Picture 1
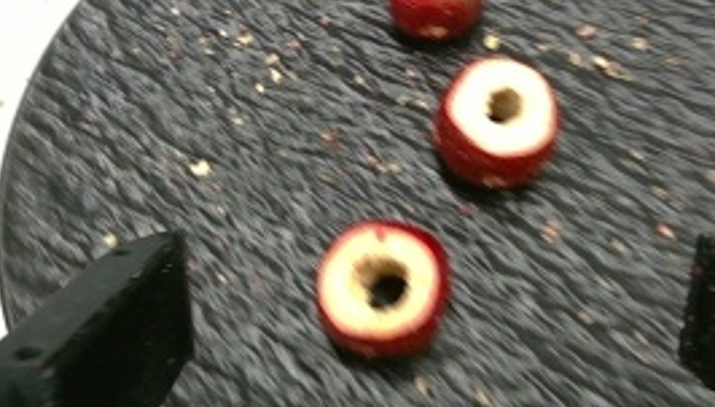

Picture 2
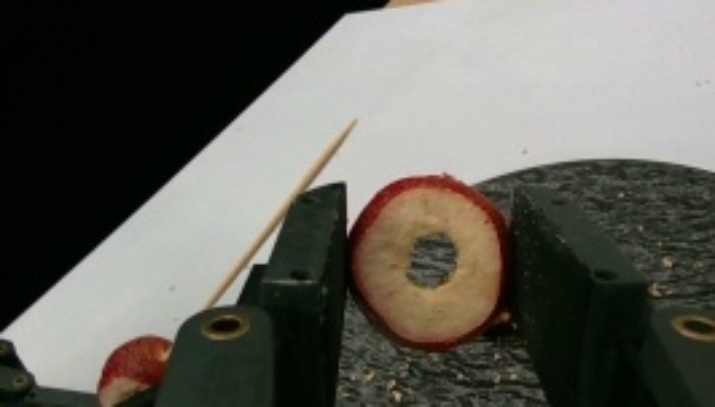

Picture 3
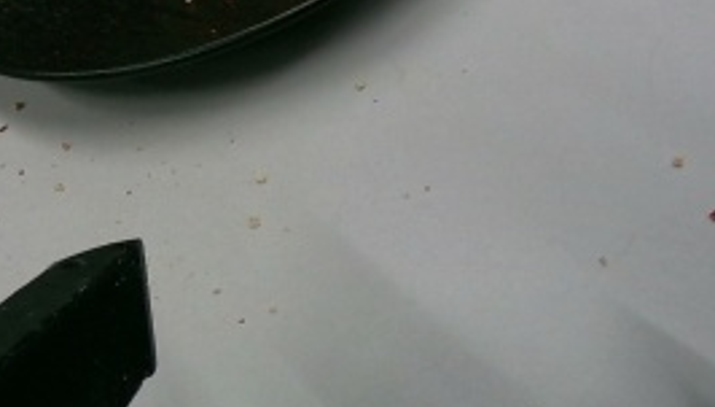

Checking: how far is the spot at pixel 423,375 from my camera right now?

11.9 cm

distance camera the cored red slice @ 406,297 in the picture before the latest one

10.3 cm

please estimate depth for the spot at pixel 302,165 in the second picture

41.8 cm

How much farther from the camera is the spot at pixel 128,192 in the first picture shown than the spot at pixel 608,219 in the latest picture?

3.0 cm

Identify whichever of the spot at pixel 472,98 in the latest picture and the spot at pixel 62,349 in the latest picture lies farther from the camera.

the spot at pixel 472,98 in the latest picture

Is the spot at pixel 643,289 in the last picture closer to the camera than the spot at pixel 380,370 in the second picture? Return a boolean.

true

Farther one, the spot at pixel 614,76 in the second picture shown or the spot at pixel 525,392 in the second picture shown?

the spot at pixel 614,76 in the second picture shown

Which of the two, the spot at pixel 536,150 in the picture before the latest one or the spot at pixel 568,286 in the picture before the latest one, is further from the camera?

the spot at pixel 536,150 in the picture before the latest one

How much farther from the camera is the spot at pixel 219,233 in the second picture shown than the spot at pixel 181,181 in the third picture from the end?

25.1 cm

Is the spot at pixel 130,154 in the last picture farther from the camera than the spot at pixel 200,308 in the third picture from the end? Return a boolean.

true

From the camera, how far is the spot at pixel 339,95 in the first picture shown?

16.8 cm

